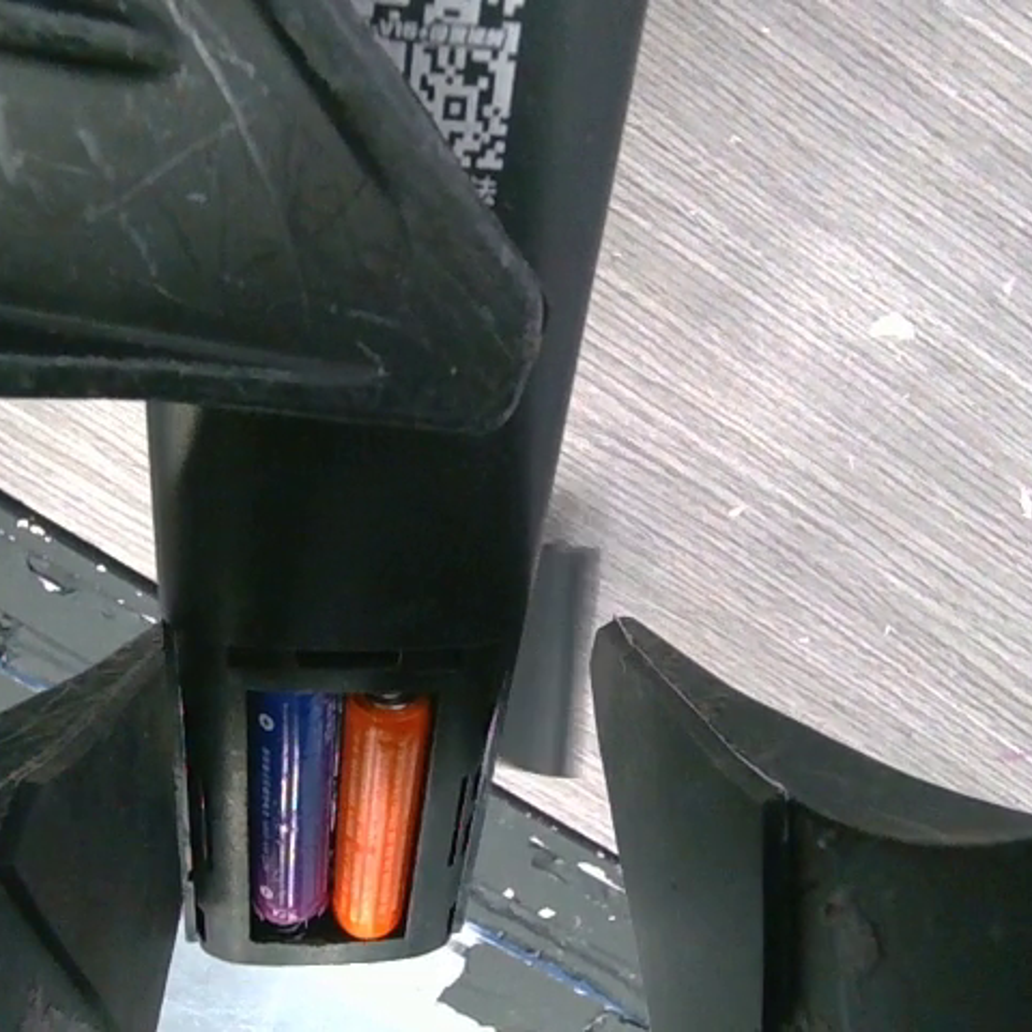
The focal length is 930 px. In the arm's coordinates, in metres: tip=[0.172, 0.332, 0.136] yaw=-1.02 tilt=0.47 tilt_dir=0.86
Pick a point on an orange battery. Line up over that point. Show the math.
Orange battery: pixel (379, 815)
Where the gripper would land: (405, 624)
Gap right in the image ≈ 0.005 m, after correcting for the viewing angle (in raw pixels, the point is left of the landing spot)
Gap up in the image ≈ 0.002 m
Image right, in the arm's axes = (cos(yaw), sin(yaw)) = (cos(-1.02), sin(-1.02)) = (0.523, -0.852)
Image up, in the arm's axes = (-sin(yaw), cos(yaw)) = (0.852, 0.523)
Move = gap right · image right + gap up · image up = 0.005 · (0.523, -0.852) + 0.002 · (0.852, 0.523) = (0.004, -0.003) m
Target = tip + move = (0.172, 0.332) + (0.004, -0.003) = (0.176, 0.329) m
Length of the move = √(0.004² + (-0.003)²) = 0.005 m
Lined up before moving (within 0.02 m)? 0.005 < 0.02, so yes
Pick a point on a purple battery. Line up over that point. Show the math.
Purple battery: pixel (289, 805)
Where the gripper would land: (405, 624)
Gap right in the image ≈ -0.005 m
Gap up in the image ≈ 0.004 m
Image right, in the arm's axes = (cos(yaw), sin(yaw)) = (cos(-1.02), sin(-1.02)) = (0.523, -0.852)
Image up, in the arm's axes = (-sin(yaw), cos(yaw)) = (0.852, 0.523)
Move = gap right · image right + gap up · image up = -0.005 · (0.523, -0.852) + 0.004 · (0.852, 0.523) = (0.001, 0.006) m
Target = tip + move = (0.172, 0.332) + (0.001, 0.006) = (0.173, 0.338) m
Length of the move = √(0.001² + 0.006²) = 0.006 m
Lined up before moving (within 0.02 m)? 0.006 < 0.02, so yes
